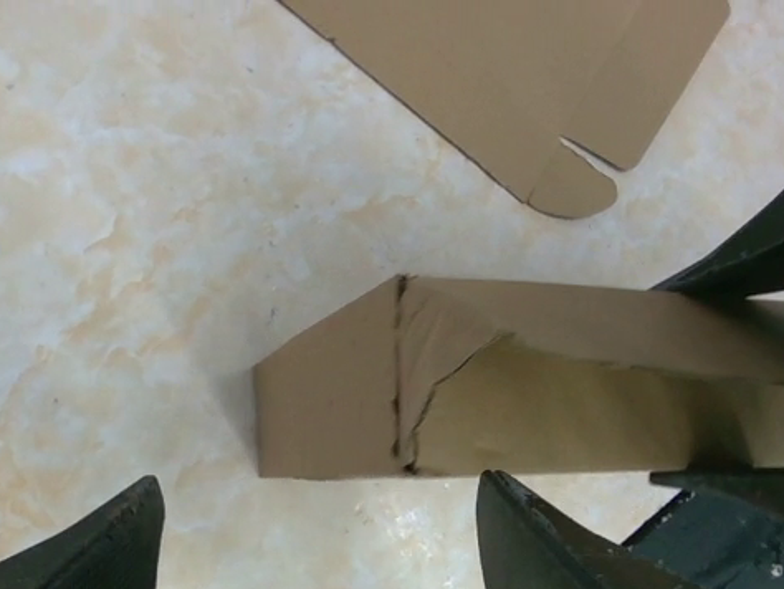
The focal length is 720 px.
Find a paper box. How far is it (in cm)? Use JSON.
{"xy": [690, 373], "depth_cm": 18.8}
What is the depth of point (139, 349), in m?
0.368
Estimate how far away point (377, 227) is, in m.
0.423
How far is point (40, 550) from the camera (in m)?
0.101
